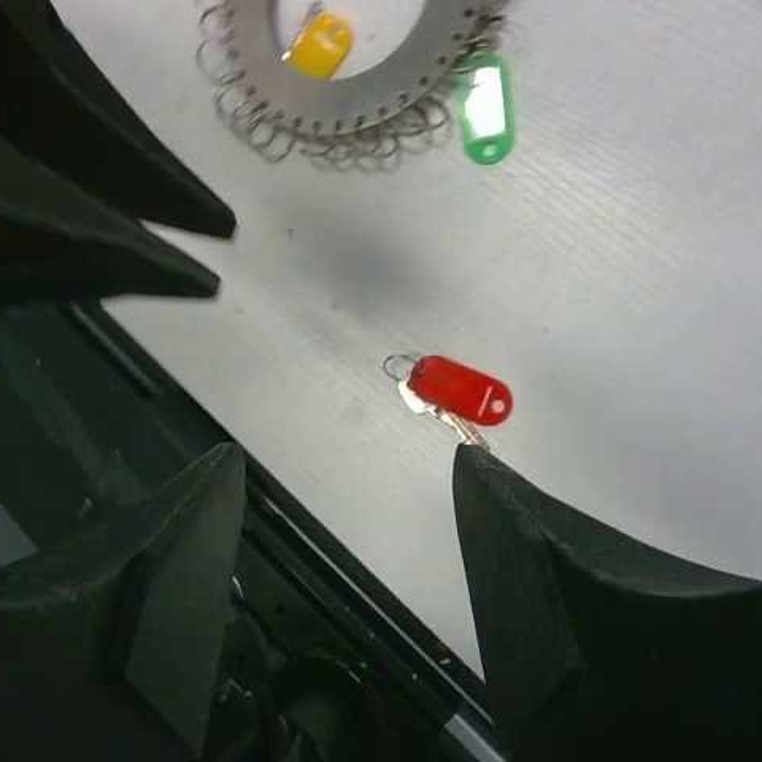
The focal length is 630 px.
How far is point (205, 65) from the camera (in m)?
0.337
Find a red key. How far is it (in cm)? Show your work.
Location: (448, 384)
Edge pixels: (413, 370), (510, 411)
Apparent size = √((510 − 413)² + (411 − 370)²) = 105 px
Real size ≈ 4.8 cm
Distance = focal length × real size / apparent size = 630 × 4.8 / 105 = 28.8 cm
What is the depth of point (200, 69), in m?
0.339
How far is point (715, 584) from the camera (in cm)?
6.3
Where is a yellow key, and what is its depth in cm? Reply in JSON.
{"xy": [321, 48], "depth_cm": 30.6}
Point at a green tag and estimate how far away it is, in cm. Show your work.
Location: (483, 88)
Edge pixels: (480, 55), (490, 164)
Apparent size = √((490 − 480)² + (164 − 55)²) = 109 px
Real size ≈ 4.8 cm
Distance = focal length × real size / apparent size = 630 × 4.8 / 109 = 27.7 cm
